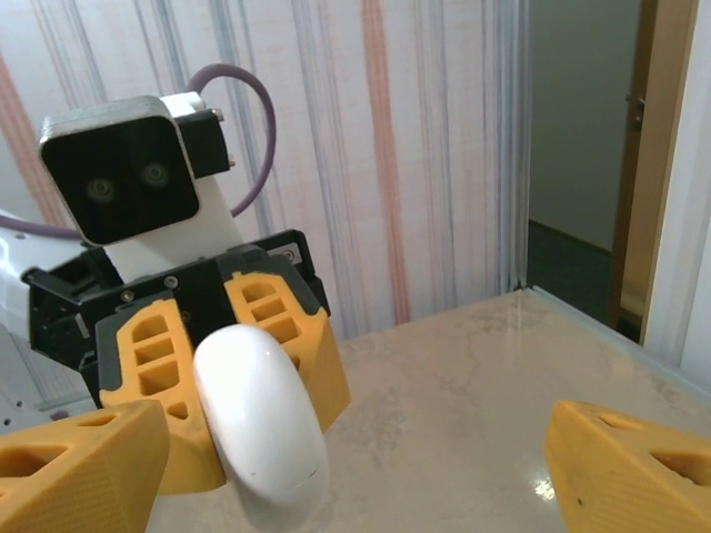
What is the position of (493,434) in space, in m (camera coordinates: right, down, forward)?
(0.175, 0.213, 0.541)

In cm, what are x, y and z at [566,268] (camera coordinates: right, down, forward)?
(131.2, 2.7, 268.0)

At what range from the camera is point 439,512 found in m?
0.456

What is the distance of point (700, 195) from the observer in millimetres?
591

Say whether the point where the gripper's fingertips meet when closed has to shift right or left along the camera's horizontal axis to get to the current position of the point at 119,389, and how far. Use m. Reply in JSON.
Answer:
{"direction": "left", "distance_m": 0.065}

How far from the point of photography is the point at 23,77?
0.575 meters

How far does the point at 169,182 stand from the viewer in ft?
0.497

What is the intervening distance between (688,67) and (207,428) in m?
0.721

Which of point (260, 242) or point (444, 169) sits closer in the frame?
point (260, 242)

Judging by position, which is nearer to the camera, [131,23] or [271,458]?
[271,458]

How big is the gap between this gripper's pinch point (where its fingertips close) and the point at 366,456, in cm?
48.7

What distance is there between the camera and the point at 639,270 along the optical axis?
70.9 cm

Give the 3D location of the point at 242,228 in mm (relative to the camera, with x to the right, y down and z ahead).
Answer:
(-183, -59, 728)

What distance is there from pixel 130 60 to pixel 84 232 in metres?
0.573

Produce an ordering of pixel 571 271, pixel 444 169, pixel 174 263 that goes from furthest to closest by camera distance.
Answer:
pixel 571 271 > pixel 444 169 > pixel 174 263

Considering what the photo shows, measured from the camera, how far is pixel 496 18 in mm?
725

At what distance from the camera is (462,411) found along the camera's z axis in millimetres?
586

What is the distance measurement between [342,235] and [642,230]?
19.16 inches

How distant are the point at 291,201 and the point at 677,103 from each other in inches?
22.67

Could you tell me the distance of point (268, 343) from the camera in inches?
4.49

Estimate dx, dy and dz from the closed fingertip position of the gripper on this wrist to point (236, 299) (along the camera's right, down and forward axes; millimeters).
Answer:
(-40, -22, 54)

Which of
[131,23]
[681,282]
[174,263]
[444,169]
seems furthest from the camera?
[444,169]

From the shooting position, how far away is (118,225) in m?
0.152

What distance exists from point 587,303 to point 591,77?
4.245ft

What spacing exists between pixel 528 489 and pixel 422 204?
0.496m

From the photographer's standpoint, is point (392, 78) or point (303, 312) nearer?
point (303, 312)

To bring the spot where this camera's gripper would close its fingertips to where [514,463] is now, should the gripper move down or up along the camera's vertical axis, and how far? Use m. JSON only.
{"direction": "down", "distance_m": 0.195}
